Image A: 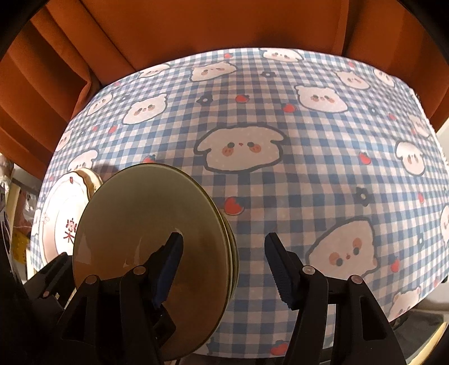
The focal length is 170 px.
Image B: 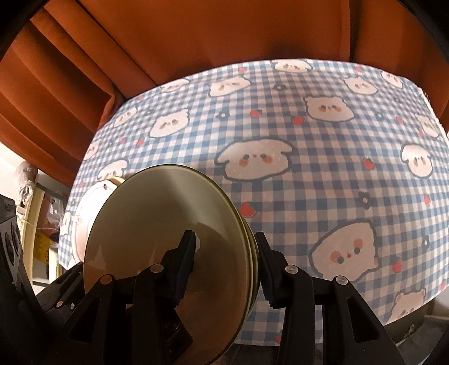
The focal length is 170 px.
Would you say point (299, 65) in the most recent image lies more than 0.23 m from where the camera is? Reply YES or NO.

YES.

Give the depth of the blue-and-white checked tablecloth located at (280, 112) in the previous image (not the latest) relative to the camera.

The blue-and-white checked tablecloth located at (280, 112) in the previous image (not the latest) sits 0.234 m from the camera.

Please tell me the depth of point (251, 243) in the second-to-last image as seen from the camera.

The distance from the camera to point (251, 243) in the second-to-last image comes out to 0.176 m.

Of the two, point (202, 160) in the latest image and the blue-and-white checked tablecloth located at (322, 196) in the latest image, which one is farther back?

Between point (202, 160) in the latest image and the blue-and-white checked tablecloth located at (322, 196) in the latest image, the object deeper in the scene is point (202, 160) in the latest image.

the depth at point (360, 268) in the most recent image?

From where the picture was taken, point (360, 268) in the most recent image is about 0.152 m away.

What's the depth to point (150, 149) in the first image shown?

Point (150, 149) in the first image shown is at a depth of 0.243 m.

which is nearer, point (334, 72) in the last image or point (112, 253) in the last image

Of point (334, 72) in the last image and point (112, 253) in the last image, the camera is closer to point (112, 253) in the last image.

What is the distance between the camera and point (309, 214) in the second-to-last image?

Point (309, 214) in the second-to-last image lies at roughly 0.176 m from the camera.

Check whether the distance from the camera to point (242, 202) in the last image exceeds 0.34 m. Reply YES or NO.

NO.

